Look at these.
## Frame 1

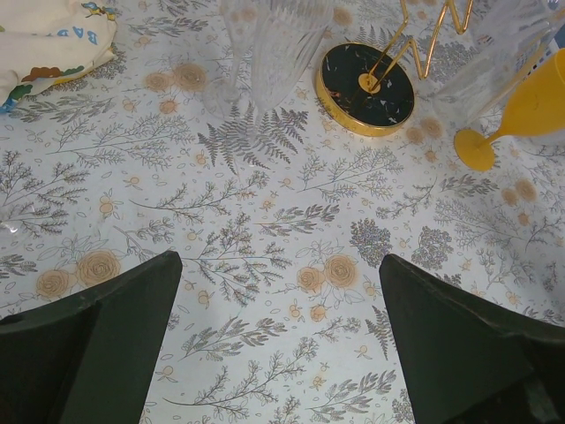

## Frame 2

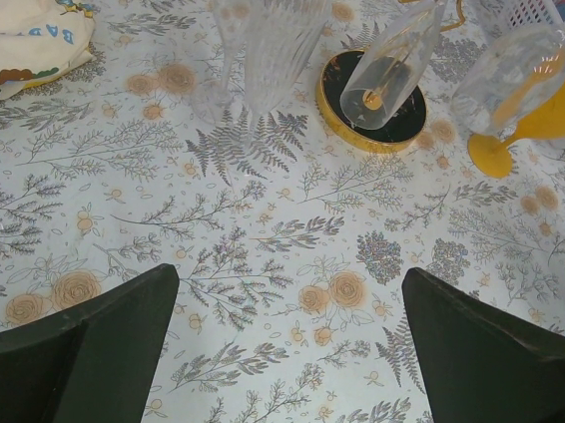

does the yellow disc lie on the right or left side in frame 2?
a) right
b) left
a) right

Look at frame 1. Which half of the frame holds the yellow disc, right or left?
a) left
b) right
b) right

